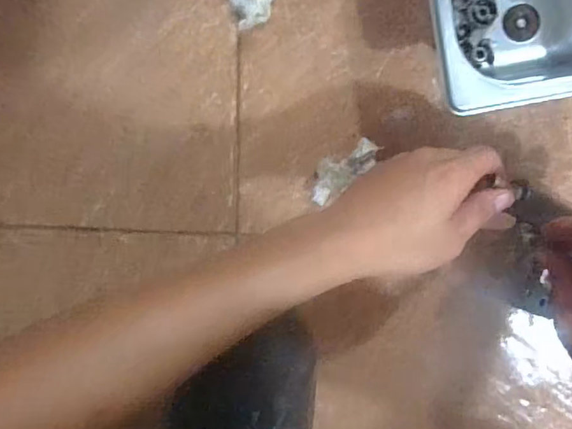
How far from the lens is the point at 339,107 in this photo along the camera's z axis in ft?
1.35

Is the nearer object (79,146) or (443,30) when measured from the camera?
(443,30)

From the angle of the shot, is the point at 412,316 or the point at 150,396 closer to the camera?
the point at 150,396

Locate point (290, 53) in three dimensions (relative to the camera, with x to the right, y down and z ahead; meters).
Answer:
(0.005, -0.131, 0.405)

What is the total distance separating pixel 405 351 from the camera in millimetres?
456

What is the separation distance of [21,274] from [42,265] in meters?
0.02

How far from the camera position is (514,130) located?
400 mm

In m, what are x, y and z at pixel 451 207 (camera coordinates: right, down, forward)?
(0.105, -0.005, 0.309)

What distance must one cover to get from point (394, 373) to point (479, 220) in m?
0.20

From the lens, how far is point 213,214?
17.24 inches

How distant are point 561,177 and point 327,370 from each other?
0.26m

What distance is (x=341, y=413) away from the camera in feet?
1.53

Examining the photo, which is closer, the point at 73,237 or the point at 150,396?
the point at 150,396

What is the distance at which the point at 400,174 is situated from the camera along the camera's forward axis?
319mm

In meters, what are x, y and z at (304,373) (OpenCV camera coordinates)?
(0.018, 0.132, 0.434)

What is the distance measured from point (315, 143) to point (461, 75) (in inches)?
5.60

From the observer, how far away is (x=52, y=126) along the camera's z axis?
436 mm

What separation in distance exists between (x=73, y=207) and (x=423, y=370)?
1.097 feet

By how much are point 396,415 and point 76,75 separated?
40.2 centimetres

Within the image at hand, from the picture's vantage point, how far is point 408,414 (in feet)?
1.53

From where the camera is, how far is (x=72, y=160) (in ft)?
1.44
